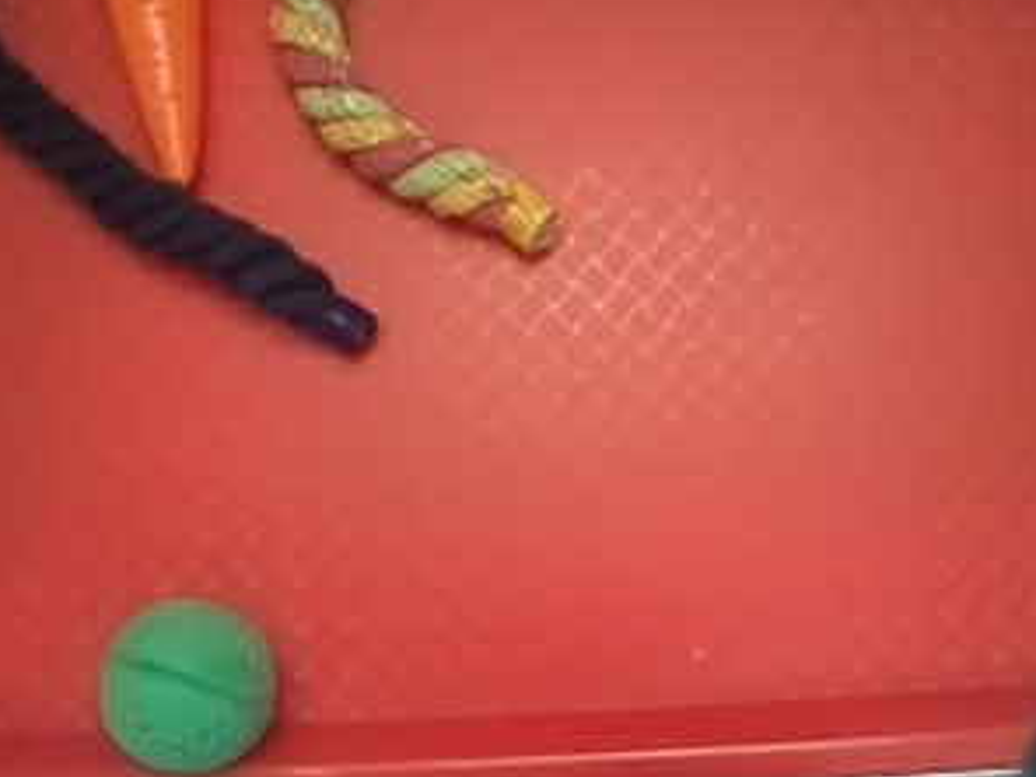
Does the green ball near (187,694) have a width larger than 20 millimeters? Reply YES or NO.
YES

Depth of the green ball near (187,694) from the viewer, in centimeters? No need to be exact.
Around 27 centimeters.

